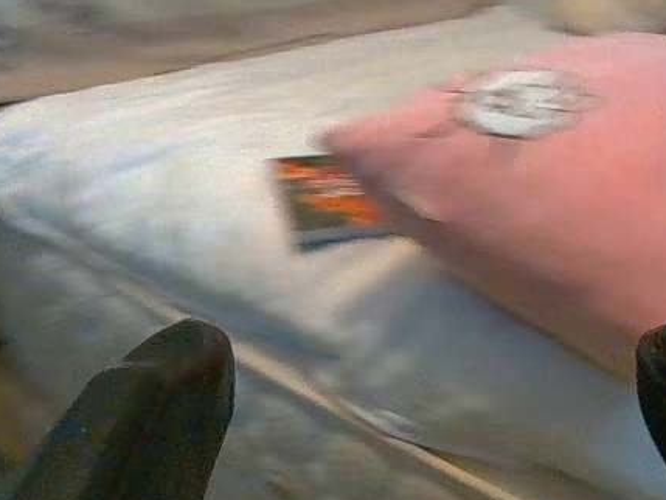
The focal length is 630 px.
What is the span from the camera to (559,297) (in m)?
0.29

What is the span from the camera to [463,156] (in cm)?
32.0

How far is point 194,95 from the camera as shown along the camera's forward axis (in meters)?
0.81

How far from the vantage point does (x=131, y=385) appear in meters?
0.08

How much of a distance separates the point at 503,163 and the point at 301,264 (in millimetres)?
192

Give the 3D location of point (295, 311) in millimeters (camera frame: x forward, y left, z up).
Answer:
(440, 25, -43)

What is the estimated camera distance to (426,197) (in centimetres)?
32.5

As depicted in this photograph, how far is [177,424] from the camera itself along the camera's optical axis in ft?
0.25

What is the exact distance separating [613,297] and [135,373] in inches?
9.44

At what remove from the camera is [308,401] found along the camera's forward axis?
0.43 m

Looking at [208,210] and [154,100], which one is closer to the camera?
[208,210]

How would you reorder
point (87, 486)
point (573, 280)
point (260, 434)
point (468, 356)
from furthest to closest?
point (260, 434) > point (468, 356) > point (573, 280) > point (87, 486)

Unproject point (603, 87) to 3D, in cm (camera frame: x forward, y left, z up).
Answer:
(33.5, -14.6, 8.7)

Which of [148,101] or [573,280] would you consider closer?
[573,280]

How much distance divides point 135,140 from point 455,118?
16.74 inches

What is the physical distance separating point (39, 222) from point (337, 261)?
31.9 cm

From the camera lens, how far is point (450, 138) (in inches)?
12.91

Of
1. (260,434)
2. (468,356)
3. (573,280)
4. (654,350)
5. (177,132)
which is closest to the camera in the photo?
(654,350)

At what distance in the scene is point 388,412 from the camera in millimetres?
395

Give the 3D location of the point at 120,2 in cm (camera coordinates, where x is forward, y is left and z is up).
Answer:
(89.9, 28.2, 33.0)

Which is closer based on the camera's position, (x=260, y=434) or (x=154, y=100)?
(x=260, y=434)

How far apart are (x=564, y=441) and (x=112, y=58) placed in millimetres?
800
